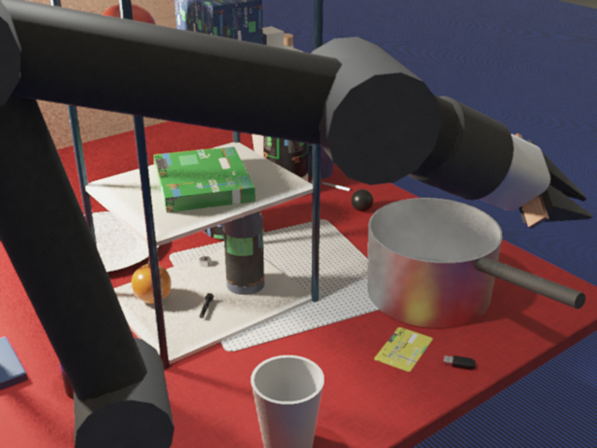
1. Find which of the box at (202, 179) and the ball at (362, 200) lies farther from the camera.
ball
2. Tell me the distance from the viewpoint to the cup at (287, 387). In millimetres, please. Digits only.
922
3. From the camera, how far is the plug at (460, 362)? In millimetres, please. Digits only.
1045
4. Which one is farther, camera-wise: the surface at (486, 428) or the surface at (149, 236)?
surface at (486, 428)
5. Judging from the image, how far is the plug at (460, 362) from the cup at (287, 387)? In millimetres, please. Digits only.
266
